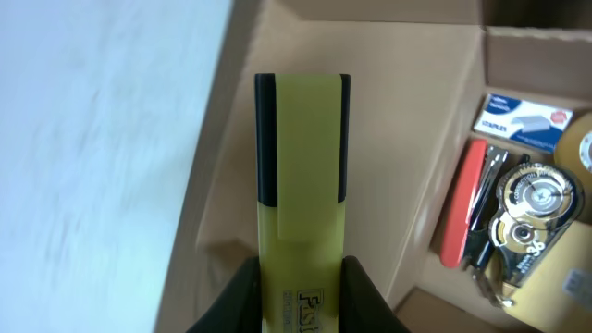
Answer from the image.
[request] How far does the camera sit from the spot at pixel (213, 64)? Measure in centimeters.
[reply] 42.9cm
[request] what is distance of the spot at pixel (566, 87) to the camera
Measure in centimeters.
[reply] 19.9cm
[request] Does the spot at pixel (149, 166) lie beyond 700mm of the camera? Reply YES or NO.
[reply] NO
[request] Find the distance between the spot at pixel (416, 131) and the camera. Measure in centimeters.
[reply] 18.4cm
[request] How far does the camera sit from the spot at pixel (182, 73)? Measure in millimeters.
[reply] 399mm
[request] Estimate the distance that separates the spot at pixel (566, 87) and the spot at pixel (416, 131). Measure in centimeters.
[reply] 11.2cm
